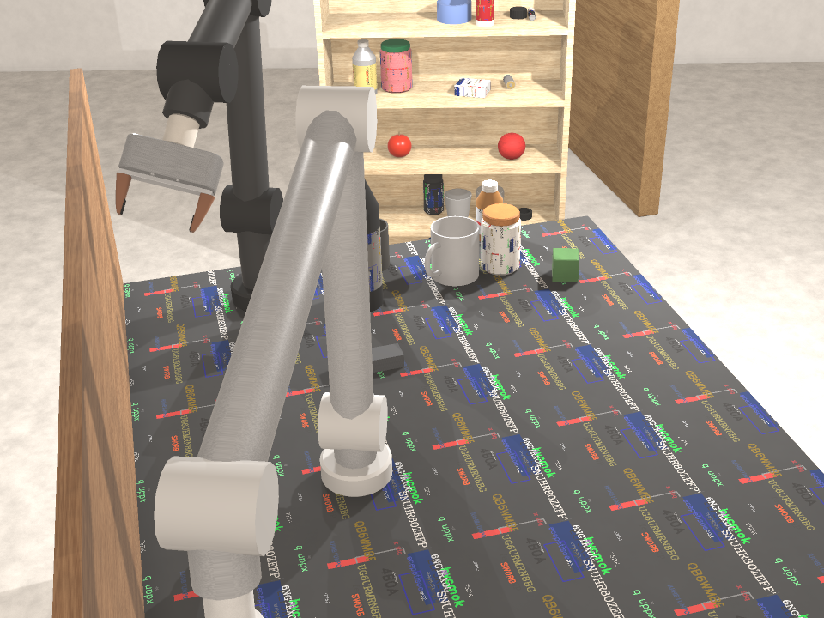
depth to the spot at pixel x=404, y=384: 168 cm
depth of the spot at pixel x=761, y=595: 129 cm
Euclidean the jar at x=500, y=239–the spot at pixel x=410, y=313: 22 cm
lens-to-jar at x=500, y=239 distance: 192 cm
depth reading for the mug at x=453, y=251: 190 cm
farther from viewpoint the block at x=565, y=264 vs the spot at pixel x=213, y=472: the block at x=565, y=264
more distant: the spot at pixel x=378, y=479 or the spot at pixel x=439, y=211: the spot at pixel x=439, y=211
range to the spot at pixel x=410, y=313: 186 cm
